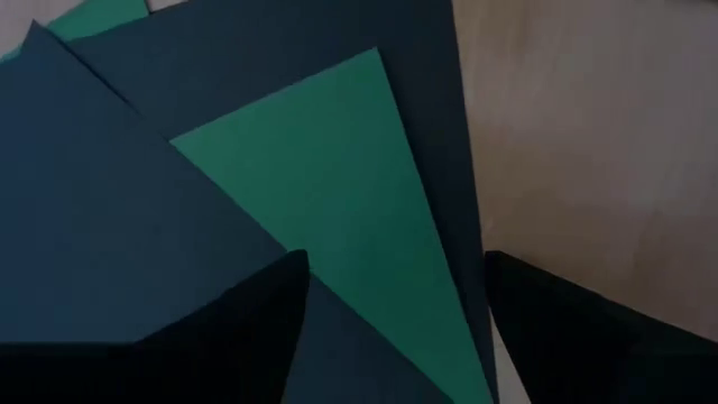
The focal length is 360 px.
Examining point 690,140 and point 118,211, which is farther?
point 118,211

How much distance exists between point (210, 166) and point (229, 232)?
0.03m

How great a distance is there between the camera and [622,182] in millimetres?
100

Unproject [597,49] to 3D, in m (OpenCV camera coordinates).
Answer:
(0.064, -0.043, 0.098)

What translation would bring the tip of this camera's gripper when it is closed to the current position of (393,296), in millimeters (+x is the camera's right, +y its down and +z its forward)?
(0, 11, 11)

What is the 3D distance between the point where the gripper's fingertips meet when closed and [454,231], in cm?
2.2

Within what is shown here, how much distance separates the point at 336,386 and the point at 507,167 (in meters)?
0.09

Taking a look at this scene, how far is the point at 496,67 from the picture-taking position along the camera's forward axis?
0.10 meters

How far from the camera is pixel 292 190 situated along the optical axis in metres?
0.12

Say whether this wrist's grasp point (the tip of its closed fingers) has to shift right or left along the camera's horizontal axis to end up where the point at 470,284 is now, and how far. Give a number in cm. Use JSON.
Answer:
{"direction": "right", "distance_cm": 2.4}

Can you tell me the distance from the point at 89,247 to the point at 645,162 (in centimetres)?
20.0

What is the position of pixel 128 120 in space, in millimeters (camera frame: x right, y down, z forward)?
(-89, -33, 138)

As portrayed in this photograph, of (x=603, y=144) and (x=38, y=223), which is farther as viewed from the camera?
(x=38, y=223)

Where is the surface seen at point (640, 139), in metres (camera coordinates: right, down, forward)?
(0.076, -0.018, 0.098)

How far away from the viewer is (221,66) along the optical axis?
0.413 feet

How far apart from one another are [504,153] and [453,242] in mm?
31

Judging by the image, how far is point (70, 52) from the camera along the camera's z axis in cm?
14.1

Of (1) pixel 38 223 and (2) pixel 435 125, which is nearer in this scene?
(2) pixel 435 125

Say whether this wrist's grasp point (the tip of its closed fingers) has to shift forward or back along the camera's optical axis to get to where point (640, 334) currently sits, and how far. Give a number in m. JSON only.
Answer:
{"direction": "back", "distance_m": 0.050}

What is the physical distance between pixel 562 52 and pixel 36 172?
7.96 inches

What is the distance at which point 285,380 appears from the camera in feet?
0.29

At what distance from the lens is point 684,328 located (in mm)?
100

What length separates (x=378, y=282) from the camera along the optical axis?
0.397 ft

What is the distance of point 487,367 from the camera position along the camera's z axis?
0.12m
